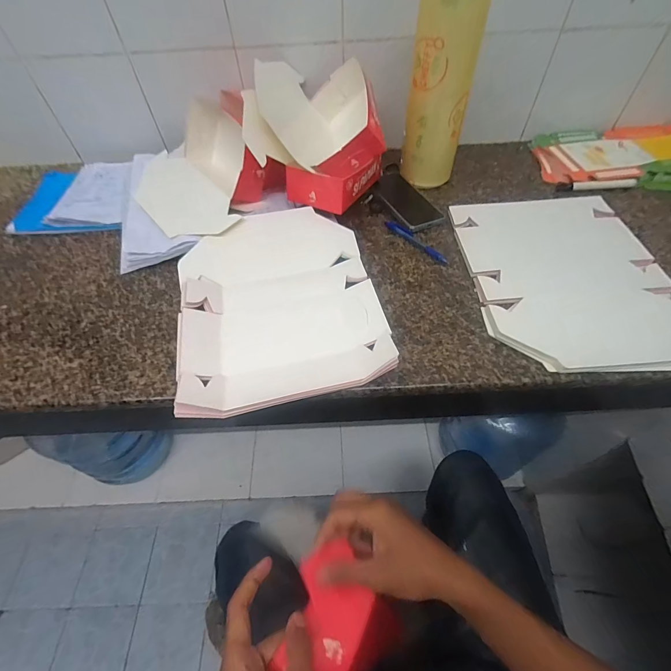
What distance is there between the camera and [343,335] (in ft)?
1.607

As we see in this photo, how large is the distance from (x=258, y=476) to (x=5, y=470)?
865 millimetres

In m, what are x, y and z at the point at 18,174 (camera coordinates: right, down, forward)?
(-0.686, -0.349, 0.767)

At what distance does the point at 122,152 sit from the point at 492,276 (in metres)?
0.871

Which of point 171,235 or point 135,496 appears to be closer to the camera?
point 171,235

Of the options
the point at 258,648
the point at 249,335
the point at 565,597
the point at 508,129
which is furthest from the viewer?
the point at 565,597

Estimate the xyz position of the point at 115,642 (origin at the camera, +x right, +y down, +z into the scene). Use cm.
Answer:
(-60.0, 83.8, 96.6)

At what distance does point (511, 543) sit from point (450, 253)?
475 mm

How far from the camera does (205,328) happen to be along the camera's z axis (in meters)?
0.497

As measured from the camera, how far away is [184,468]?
1173 mm

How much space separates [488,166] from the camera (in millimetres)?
754

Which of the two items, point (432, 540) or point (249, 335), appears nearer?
point (432, 540)

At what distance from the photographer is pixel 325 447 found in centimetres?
117.0

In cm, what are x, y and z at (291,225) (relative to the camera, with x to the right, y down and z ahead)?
(-7.5, -18.7, 60.3)

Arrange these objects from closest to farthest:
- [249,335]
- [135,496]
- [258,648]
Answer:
[258,648], [249,335], [135,496]

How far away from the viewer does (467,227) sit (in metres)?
0.627

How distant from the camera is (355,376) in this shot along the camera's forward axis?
1.439 ft

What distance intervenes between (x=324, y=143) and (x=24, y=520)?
1455 millimetres

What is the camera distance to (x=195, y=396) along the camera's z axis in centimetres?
41.8

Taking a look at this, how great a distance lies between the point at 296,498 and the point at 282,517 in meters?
0.071

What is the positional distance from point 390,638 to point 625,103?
1084 mm

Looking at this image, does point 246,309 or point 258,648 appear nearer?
point 258,648

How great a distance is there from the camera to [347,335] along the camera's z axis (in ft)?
1.598
